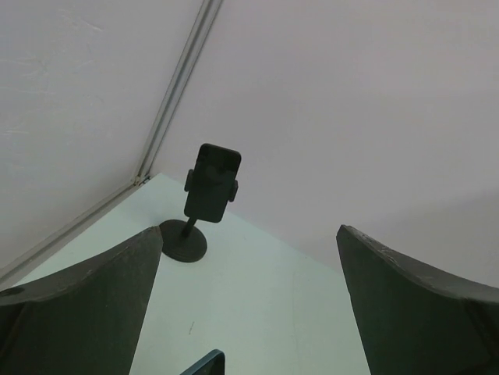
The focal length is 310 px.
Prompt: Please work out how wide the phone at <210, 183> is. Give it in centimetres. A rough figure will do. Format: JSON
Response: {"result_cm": 9}

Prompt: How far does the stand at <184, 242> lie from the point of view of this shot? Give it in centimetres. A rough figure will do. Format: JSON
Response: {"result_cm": 62}

